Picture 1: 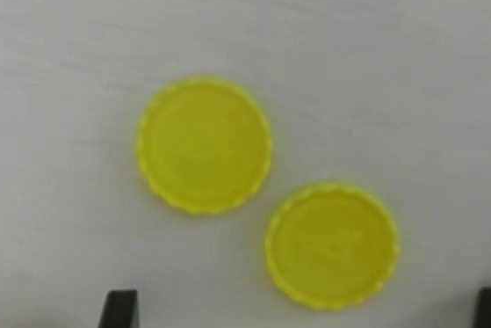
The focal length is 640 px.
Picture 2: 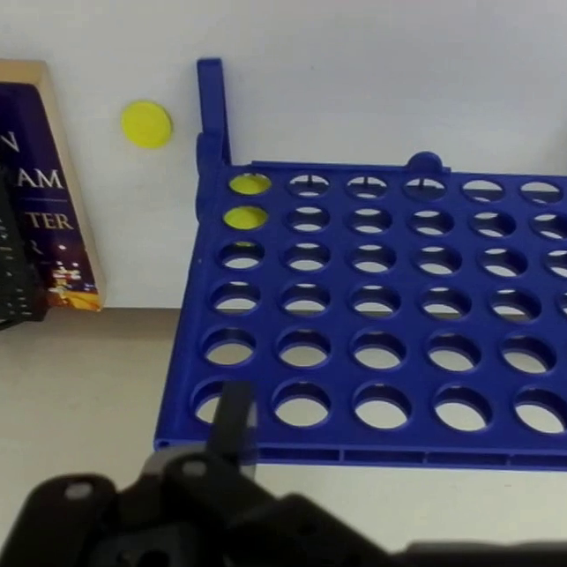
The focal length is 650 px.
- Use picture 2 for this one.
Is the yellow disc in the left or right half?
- left
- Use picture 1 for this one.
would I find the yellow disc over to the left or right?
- right
